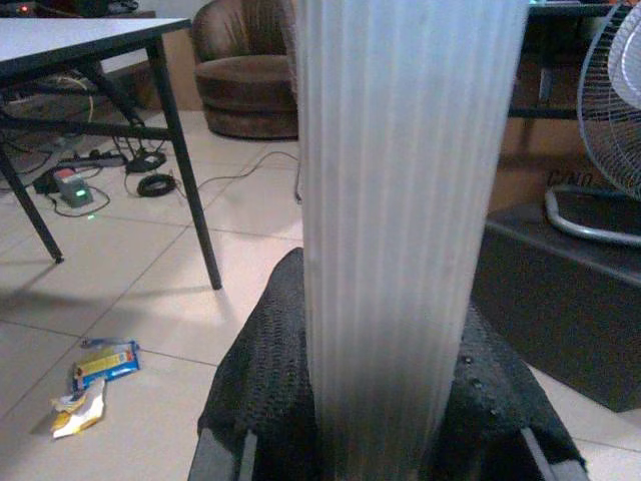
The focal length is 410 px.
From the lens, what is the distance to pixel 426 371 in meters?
0.056

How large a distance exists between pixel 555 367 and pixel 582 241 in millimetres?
283

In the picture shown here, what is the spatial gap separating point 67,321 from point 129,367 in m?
0.282

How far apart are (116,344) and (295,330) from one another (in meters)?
1.068

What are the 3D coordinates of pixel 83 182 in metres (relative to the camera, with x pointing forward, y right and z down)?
(1.548, -0.925, -0.211)

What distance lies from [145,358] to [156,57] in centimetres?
66.2

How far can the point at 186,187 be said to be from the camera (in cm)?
94.7

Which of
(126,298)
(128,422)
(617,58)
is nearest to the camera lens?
(617,58)

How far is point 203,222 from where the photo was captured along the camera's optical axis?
3.304 ft

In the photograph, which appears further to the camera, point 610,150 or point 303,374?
point 610,150

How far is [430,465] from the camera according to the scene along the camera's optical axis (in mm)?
61

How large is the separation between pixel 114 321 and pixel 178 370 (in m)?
0.264

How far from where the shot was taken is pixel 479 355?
0.063m

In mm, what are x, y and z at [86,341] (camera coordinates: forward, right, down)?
(990, -585, 255)

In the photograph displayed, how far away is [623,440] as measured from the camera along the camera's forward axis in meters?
0.762

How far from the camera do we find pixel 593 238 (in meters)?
0.764

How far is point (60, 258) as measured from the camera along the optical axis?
126.0cm

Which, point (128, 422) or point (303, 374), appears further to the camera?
point (128, 422)

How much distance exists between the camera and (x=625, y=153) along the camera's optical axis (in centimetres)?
72.2

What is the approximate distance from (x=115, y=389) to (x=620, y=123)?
1.126 metres

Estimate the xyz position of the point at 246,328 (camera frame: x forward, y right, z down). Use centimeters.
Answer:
(6.8, -1.3, 1.5)

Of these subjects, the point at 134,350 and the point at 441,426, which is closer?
the point at 441,426

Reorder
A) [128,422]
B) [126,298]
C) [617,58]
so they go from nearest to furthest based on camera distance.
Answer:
[617,58] → [128,422] → [126,298]
